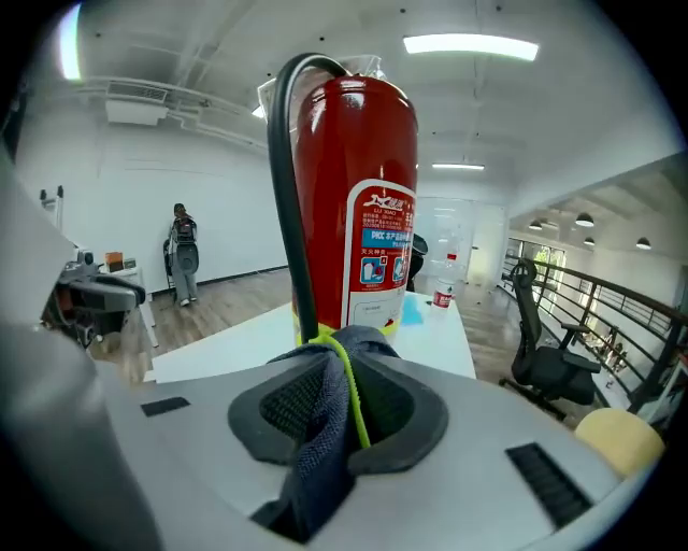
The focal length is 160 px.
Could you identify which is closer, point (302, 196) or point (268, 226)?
point (302, 196)

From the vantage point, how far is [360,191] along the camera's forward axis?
0.347 ft

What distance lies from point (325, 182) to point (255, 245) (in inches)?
159.87

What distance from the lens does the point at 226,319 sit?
5.867 feet

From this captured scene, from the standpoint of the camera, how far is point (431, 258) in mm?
4553

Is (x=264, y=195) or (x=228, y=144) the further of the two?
(x=264, y=195)

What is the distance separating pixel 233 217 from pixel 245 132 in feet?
5.860

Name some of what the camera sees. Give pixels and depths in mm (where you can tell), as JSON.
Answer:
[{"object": "cylinder", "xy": [360, 195], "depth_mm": 104}, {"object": "cloth", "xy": [320, 431]}]

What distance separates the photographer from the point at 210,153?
7.147 feet

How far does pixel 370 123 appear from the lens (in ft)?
0.339

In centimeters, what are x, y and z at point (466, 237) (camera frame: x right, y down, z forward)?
(362.9, -103.9, 400.7)

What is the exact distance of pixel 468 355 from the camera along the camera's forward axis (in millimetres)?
334

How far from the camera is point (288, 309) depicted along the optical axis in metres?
0.556

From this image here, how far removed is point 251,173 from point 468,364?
4.325m

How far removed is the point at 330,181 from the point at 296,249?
5.2cm

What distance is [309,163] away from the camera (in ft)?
0.341

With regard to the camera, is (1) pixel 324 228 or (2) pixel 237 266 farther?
(2) pixel 237 266

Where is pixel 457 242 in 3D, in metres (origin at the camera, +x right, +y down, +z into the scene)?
(3.404, -0.889, 4.146)
